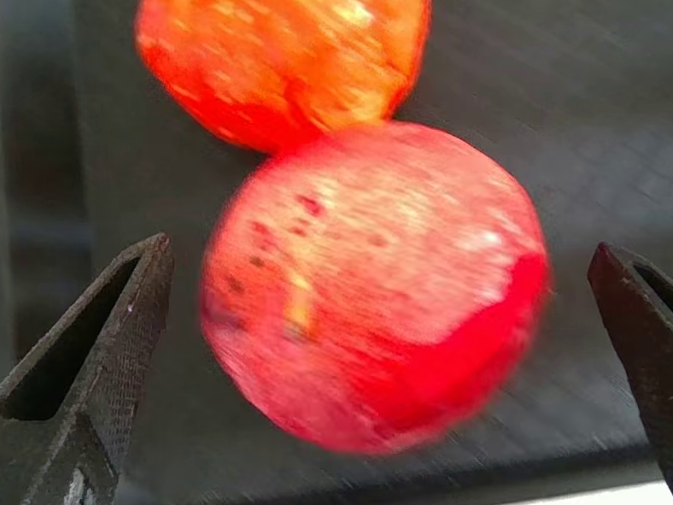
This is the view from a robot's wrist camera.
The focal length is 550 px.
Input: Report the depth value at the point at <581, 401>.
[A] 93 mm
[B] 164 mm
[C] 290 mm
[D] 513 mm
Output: B
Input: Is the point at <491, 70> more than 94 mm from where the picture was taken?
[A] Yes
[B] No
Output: A
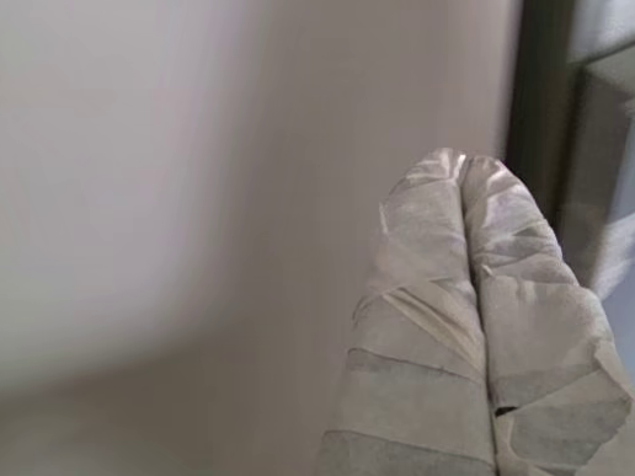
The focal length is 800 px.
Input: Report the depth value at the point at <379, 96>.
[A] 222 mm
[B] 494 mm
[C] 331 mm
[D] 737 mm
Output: B
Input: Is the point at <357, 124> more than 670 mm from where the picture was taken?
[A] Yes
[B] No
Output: B
